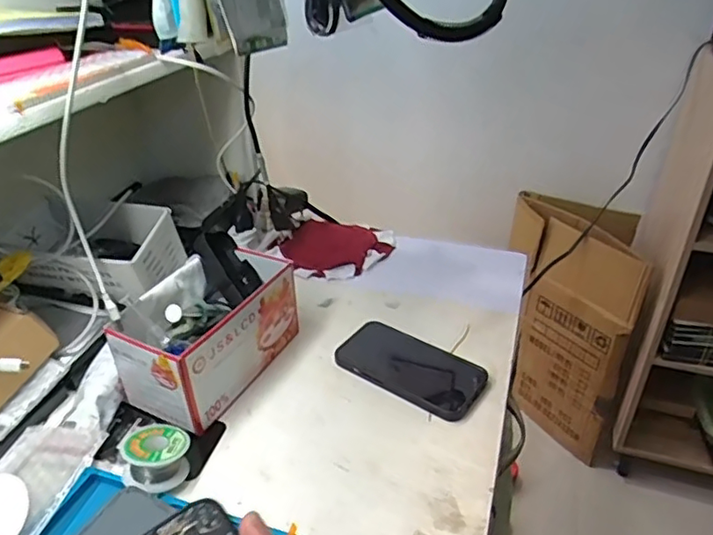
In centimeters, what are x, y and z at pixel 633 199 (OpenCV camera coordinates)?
(59.2, -14.6, 122.7)

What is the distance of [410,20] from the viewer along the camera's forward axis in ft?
2.00

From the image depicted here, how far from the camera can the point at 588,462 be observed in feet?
4.51

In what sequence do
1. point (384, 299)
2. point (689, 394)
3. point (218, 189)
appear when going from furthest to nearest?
point (689, 394), point (218, 189), point (384, 299)

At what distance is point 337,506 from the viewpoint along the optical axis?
0.47 m

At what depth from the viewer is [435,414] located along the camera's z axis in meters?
0.55

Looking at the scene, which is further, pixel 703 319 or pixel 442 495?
pixel 703 319

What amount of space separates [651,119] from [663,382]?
87.7 centimetres

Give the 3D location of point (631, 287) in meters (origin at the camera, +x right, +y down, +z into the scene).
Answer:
(0.546, 0.039, 1.138)

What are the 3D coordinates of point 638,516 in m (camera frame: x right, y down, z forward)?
(0.636, 0.562, 1.294)

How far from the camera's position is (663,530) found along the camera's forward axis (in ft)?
4.16

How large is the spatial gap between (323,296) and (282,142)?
1105 mm

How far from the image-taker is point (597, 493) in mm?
1335

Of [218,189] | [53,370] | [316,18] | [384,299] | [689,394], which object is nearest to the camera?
[53,370]

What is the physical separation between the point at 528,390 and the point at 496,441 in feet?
3.29

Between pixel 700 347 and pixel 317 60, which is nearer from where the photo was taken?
pixel 700 347

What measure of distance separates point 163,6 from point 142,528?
41.0 centimetres

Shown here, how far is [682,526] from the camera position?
126.3cm

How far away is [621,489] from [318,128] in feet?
3.88

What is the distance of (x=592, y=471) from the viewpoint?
4.477ft

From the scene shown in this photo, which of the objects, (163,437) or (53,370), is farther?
(53,370)

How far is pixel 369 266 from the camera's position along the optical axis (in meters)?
0.78

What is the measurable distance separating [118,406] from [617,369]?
1.05 m
